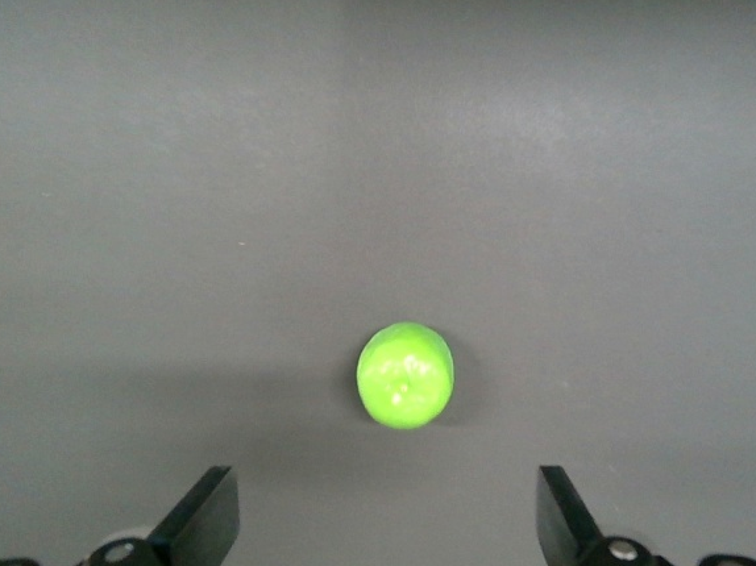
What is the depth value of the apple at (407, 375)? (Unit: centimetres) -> 36.7
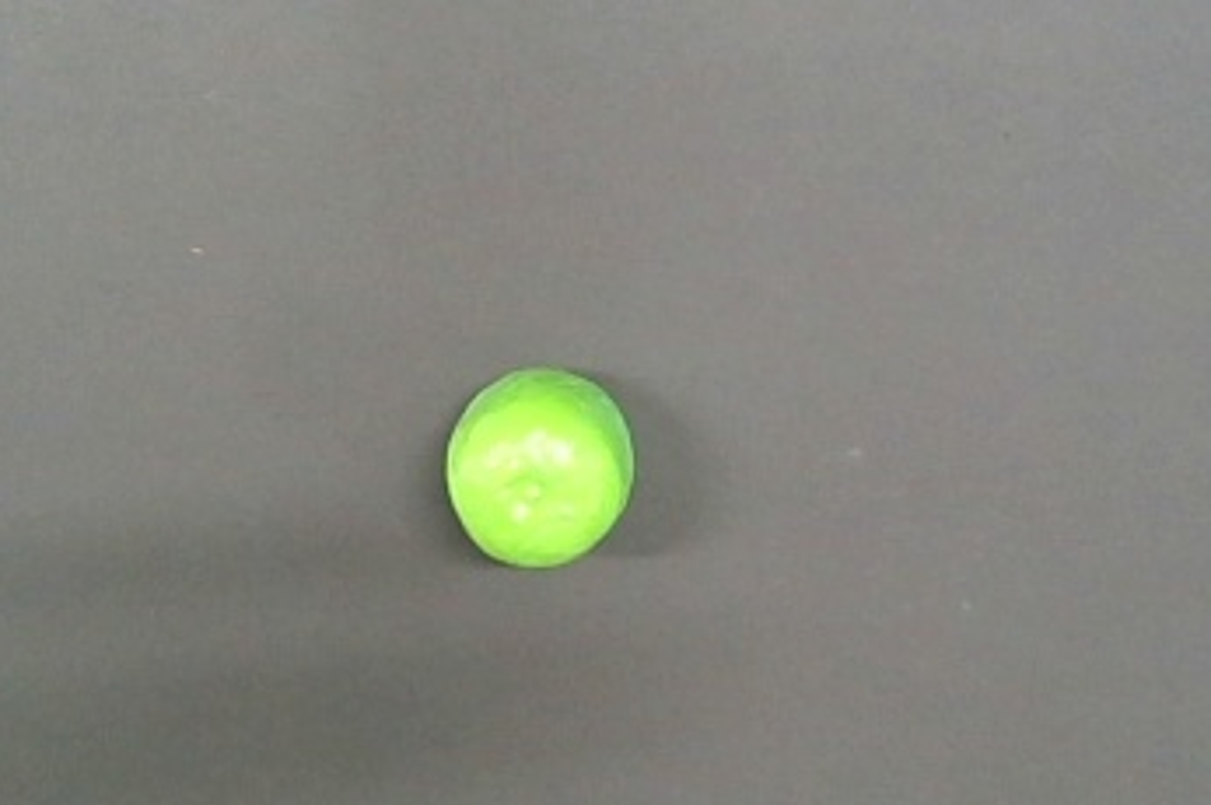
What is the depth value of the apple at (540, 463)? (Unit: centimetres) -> 52.7
